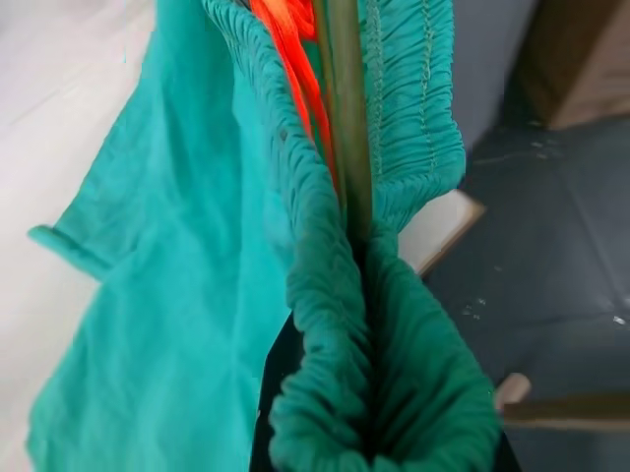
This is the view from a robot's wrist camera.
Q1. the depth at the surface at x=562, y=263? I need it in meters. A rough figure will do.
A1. Around 0.92 meters.

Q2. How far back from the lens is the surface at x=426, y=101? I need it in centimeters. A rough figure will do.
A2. Around 13 centimeters.

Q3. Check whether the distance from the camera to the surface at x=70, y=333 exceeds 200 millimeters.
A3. Yep.

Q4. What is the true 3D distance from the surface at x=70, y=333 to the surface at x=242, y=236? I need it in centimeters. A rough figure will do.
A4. Around 14 centimeters.

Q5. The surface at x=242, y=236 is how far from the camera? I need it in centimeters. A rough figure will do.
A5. Around 25 centimeters.

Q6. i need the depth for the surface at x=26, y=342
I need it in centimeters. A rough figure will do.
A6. Around 27 centimeters.

